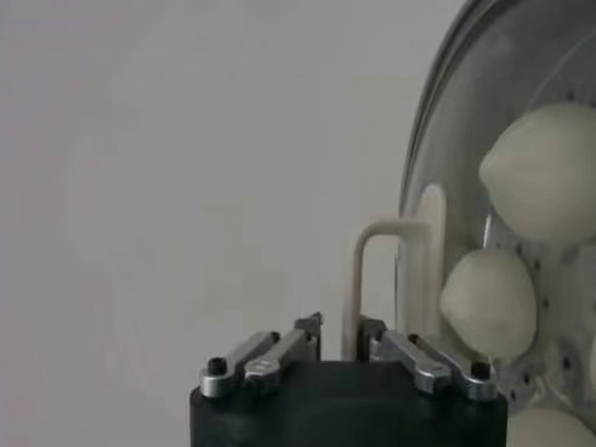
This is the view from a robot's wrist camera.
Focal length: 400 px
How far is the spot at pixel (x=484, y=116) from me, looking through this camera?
25.2 cm
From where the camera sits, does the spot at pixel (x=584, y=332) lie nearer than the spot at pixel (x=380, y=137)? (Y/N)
Y
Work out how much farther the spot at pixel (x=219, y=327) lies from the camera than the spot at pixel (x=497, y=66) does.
28.2 cm
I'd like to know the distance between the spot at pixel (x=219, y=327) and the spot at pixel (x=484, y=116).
39.1 cm
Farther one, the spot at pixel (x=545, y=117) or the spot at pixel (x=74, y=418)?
The spot at pixel (x=74, y=418)
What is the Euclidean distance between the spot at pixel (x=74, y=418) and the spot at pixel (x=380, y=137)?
52.5 cm
